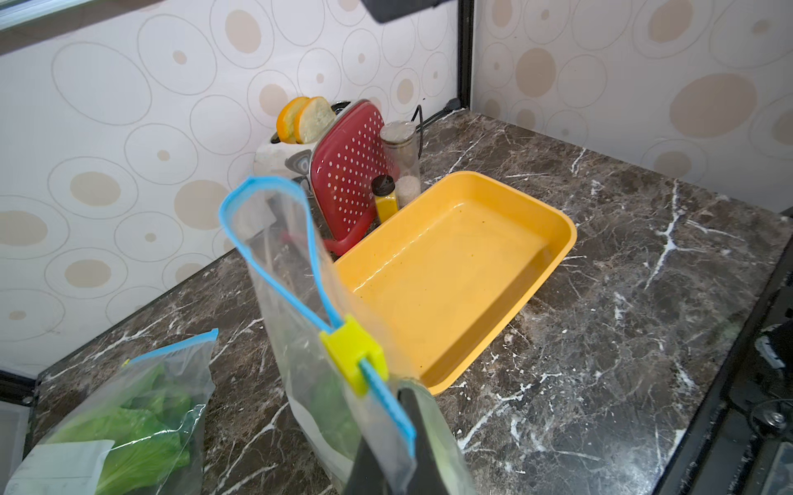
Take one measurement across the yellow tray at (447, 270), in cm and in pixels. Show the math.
Actual size ≈ 31.2 cm
Opposite edges: (390, 325), (544, 203)
Size in the image = sqrt((544 - 390)^2 + (325 - 203)^2) = 196 px
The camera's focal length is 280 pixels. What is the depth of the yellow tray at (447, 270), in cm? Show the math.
Distance = focal length * actual size / size in the image = 280 * 31.2 / 196 = 44.6 cm
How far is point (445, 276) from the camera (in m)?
0.483
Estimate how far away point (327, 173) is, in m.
0.449
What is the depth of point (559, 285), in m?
0.439
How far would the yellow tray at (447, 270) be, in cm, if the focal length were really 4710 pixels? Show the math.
Distance = focal length * actual size / size in the image = 4710 * 31.2 / 196 = 749.8 cm
